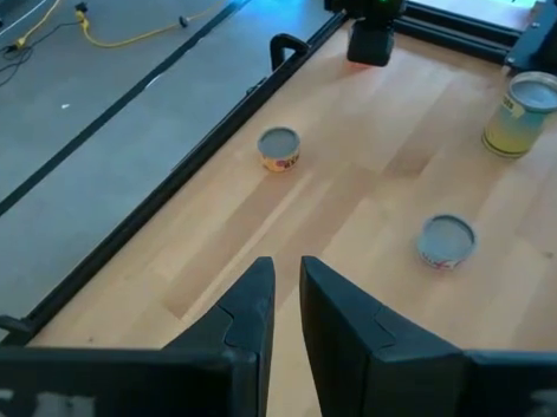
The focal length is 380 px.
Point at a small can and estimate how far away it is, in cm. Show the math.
Pixel: (280, 139)
Endpoints: (258, 149), (298, 149)
Span in pixels = 298 - 258 = 40 px
True span ≈ 6.1 cm
Depth = focal length × true span / span in pixels = 380 × 6.1 / 40 = 58.0 cm
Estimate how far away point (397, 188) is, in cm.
55.6
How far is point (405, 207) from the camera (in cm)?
53.9
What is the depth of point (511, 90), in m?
0.500
